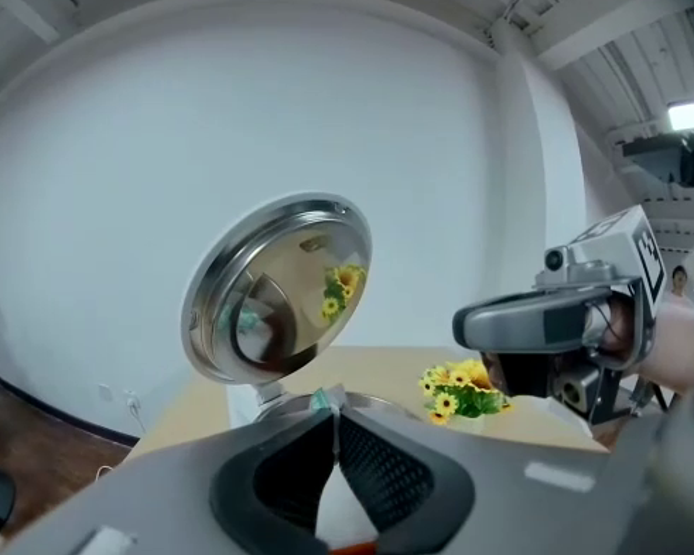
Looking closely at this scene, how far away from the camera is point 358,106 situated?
0.766 meters

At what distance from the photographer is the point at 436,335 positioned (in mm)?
949

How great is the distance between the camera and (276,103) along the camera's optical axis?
69.5cm

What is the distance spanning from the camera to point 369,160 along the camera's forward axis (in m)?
0.802

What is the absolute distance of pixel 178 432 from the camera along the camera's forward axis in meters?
0.288

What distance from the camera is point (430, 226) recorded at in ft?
2.907

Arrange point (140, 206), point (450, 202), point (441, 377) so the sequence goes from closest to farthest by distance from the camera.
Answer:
point (441, 377) < point (140, 206) < point (450, 202)

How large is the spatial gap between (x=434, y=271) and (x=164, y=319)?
45.73 inches

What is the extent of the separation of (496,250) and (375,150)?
29.78 inches

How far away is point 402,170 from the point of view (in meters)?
0.835

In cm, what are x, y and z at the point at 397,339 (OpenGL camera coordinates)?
(22.7, -27.1, -90.8)

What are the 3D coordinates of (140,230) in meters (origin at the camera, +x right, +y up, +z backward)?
(-0.811, 0.207, -0.624)

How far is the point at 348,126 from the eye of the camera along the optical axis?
30.22 inches

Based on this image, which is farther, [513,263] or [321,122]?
[513,263]

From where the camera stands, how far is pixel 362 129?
0.781 m

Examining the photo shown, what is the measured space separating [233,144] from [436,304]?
3.491ft

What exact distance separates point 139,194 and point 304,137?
70.4 cm

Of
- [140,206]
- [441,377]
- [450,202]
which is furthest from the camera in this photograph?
[450,202]

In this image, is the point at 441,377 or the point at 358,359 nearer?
the point at 441,377

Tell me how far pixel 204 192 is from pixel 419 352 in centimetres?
104.6

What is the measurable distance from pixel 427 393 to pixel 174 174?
3.509 feet

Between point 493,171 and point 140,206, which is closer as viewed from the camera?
point 140,206

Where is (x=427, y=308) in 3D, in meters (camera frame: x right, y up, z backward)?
(0.361, -0.135, -0.924)
